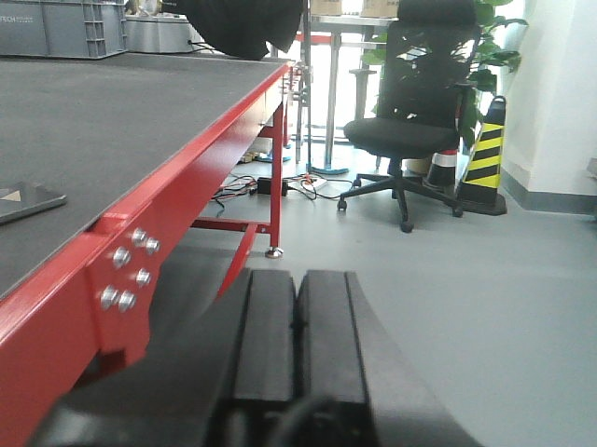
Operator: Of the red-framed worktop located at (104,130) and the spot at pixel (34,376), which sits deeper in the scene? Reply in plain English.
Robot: Of the red-framed worktop located at (104,130) and the spot at pixel (34,376), the more remote from the camera is the red-framed worktop located at (104,130).
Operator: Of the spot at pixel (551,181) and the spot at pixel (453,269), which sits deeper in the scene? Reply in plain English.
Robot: Of the spot at pixel (551,181) and the spot at pixel (453,269), the more remote from the camera is the spot at pixel (551,181).
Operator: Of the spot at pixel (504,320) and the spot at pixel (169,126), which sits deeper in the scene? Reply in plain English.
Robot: Of the spot at pixel (504,320) and the spot at pixel (169,126), the more remote from the camera is the spot at pixel (504,320).
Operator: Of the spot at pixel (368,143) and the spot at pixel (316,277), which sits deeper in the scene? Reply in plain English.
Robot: Of the spot at pixel (368,143) and the spot at pixel (316,277), the more remote from the camera is the spot at pixel (368,143).
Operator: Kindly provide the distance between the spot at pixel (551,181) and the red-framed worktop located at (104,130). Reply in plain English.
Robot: Taking depth into account, the spot at pixel (551,181) and the red-framed worktop located at (104,130) are 8.0 feet apart.
